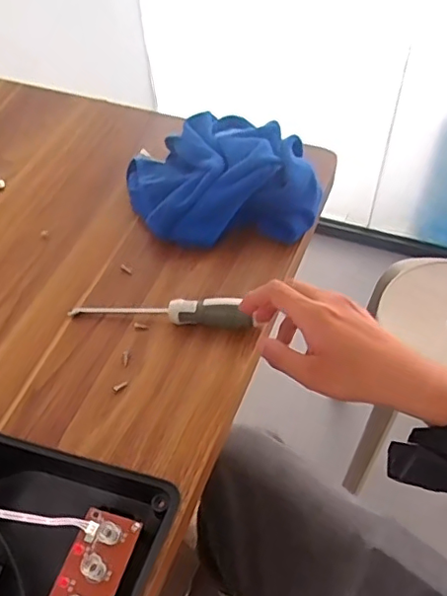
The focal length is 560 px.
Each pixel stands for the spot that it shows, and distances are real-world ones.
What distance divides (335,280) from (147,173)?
1043 mm

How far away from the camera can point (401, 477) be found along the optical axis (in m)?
0.406

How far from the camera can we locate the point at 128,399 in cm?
48.5

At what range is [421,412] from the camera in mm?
400

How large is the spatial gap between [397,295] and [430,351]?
109 mm

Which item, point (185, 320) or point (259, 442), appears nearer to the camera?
point (185, 320)

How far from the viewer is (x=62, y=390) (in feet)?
1.640

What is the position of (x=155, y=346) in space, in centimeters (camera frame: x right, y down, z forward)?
(-6.3, 4.6, 51.7)

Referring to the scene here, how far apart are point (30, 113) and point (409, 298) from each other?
61.9 centimetres

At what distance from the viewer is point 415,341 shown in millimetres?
872

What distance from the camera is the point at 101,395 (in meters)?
0.492

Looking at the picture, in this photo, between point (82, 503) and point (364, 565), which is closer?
point (82, 503)

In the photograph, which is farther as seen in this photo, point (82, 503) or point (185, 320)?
point (185, 320)

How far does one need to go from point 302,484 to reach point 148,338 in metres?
0.244

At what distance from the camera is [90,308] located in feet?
1.783

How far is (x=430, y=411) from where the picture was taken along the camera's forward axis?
398mm

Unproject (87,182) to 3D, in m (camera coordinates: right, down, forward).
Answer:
(-0.159, -0.132, 0.683)

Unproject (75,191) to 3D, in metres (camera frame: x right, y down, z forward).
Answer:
(-0.170, -0.119, 0.672)

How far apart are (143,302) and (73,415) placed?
0.140 meters

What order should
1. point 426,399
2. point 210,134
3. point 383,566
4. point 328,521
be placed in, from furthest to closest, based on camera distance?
point 210,134 > point 328,521 > point 383,566 > point 426,399

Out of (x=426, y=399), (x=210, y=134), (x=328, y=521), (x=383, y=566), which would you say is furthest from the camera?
(x=210, y=134)

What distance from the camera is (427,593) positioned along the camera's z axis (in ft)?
1.596

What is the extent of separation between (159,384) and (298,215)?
23.3cm
